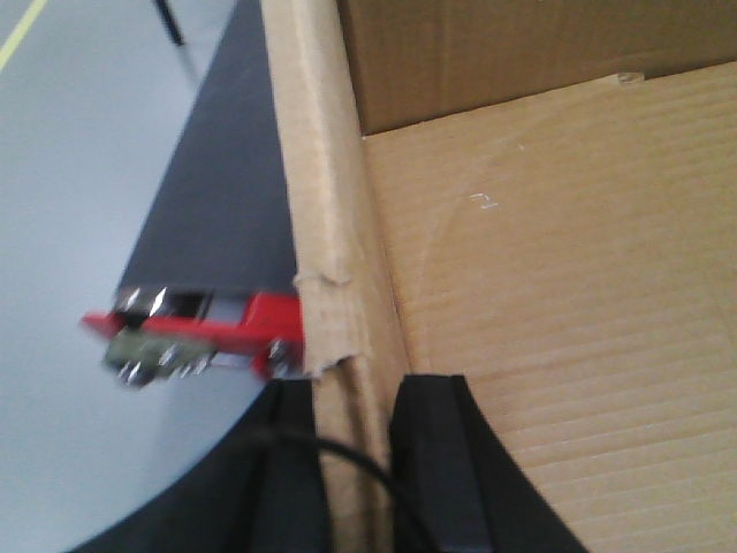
Q: how far past the spot at 701,204 is the spot at 24,520, depth-wise
A: ~30.3 inches
Q: Work out whether the spot at 609,277 or the spot at 592,78 is the more distant one.
A: the spot at 592,78
Q: Is it the spot at 385,222 or the spot at 82,453 that's closer to the camera?
A: the spot at 385,222
Q: Not the pixel distance, the real one: how far is the spot at 24,520 from the spot at 592,78?
A: ~47.9 inches
